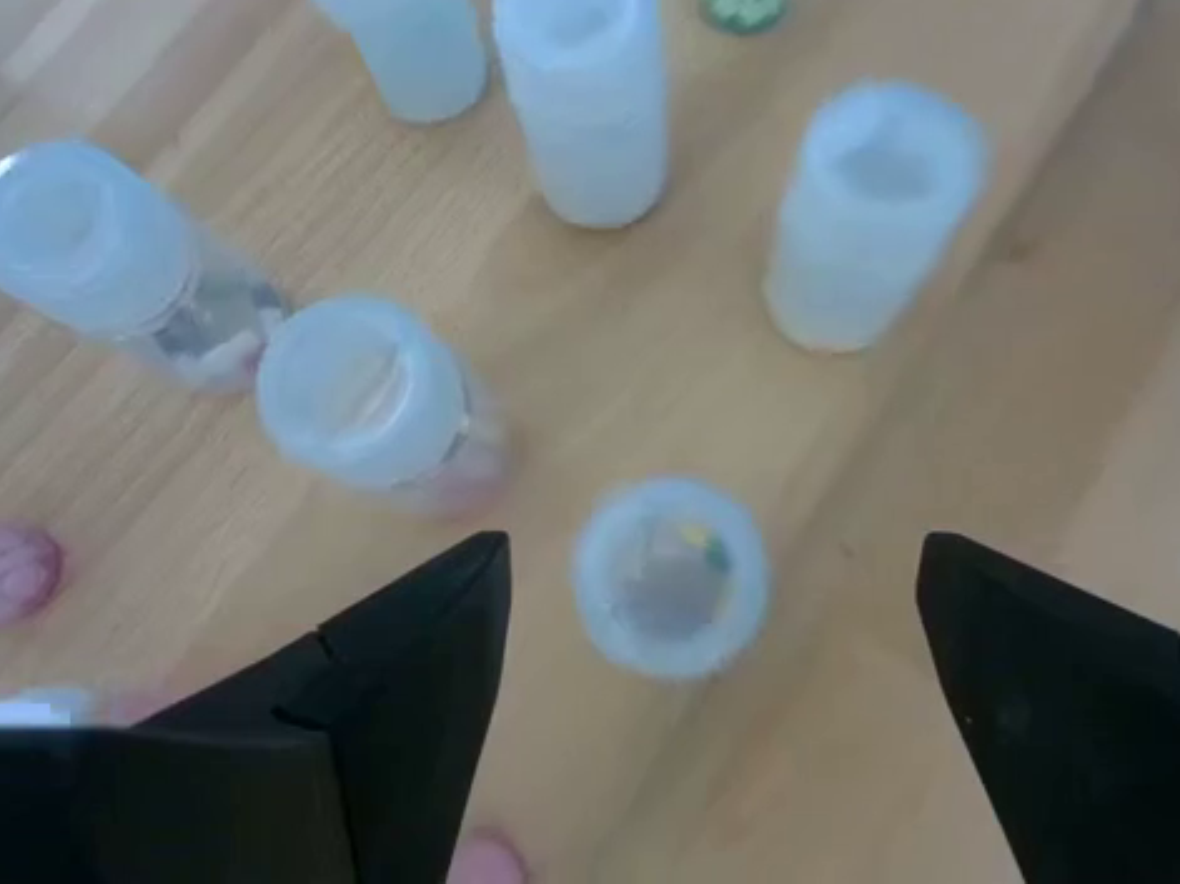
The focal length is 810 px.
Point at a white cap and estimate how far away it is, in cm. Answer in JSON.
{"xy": [362, 379], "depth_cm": 14.0}
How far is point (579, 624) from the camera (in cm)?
18.6
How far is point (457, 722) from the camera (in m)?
0.09
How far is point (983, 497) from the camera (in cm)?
23.2
